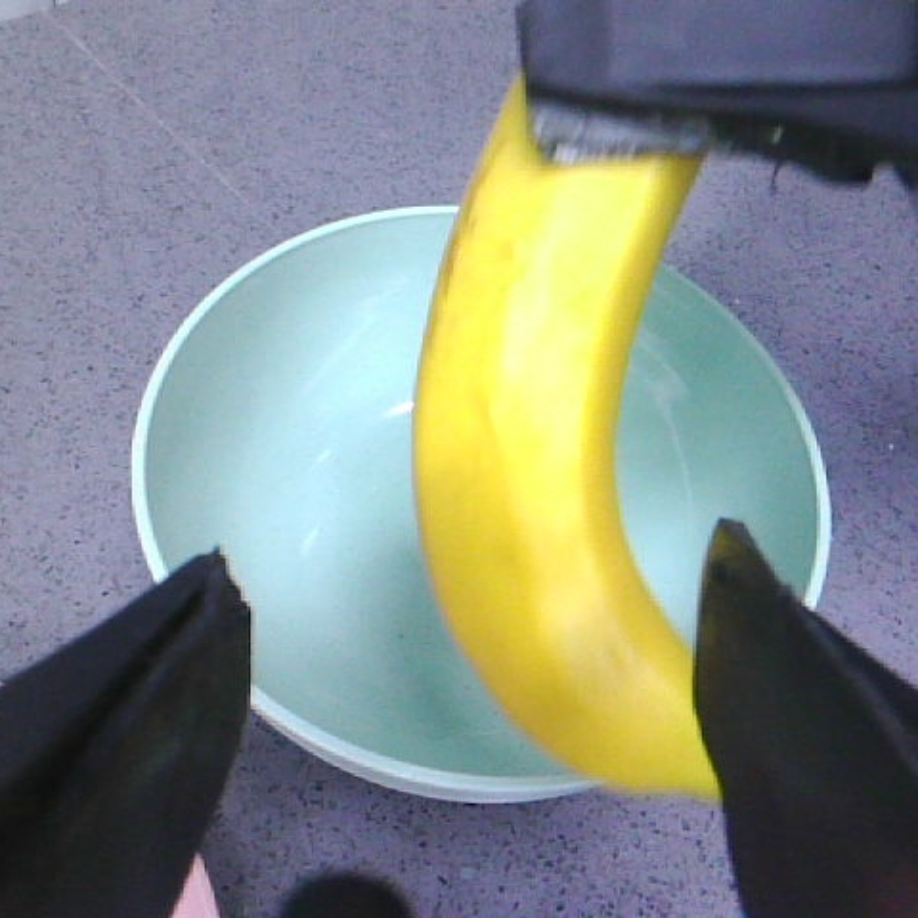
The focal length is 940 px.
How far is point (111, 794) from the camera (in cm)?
7.9
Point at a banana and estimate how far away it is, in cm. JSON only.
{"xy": [553, 257], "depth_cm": 16.6}
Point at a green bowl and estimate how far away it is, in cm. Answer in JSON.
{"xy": [272, 438], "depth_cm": 31.8}
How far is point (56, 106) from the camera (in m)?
0.481
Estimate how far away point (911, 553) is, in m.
0.383
